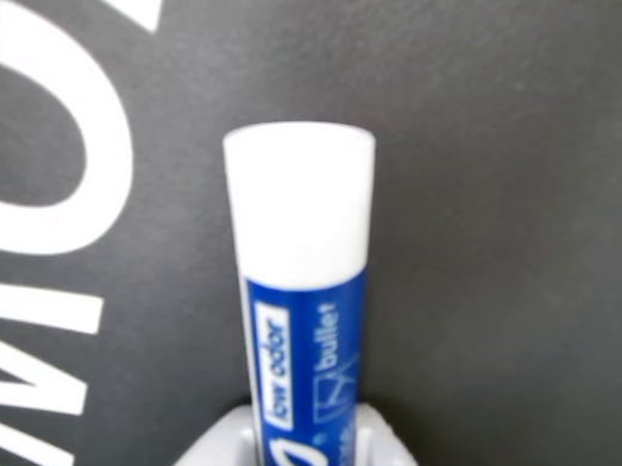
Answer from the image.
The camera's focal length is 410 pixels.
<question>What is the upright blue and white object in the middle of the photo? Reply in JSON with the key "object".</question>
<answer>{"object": "marker"}</answer>
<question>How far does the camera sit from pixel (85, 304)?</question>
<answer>3 inches.</answer>
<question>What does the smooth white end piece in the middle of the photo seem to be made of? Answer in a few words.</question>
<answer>Plastic</answer>
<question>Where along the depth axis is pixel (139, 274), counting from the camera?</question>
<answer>3 inches.</answer>
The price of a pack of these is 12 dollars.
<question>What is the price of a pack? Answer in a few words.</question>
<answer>12 dollars</answer>
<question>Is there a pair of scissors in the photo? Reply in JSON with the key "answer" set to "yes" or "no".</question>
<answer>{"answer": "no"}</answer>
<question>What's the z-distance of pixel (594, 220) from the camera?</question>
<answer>3 inches.</answer>
